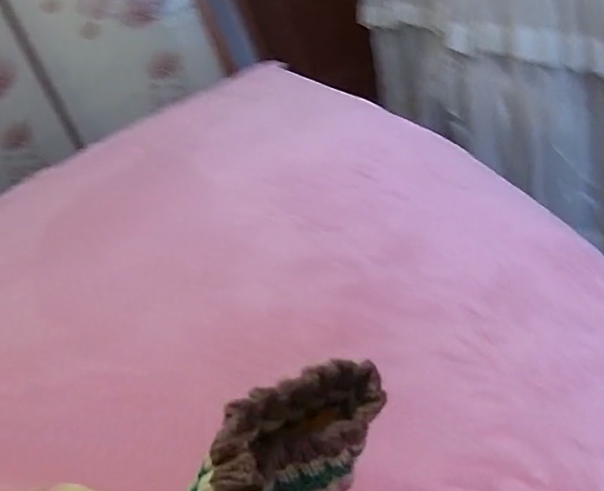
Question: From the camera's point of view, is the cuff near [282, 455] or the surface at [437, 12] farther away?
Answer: surface at [437, 12]

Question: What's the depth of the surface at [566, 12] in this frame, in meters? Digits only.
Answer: 0.850

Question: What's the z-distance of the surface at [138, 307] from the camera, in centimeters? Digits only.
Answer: 48.6

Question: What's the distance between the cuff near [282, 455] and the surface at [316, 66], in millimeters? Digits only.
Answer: 2890

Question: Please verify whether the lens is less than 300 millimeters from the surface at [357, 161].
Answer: nope

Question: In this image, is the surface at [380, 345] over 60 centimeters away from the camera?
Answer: nope

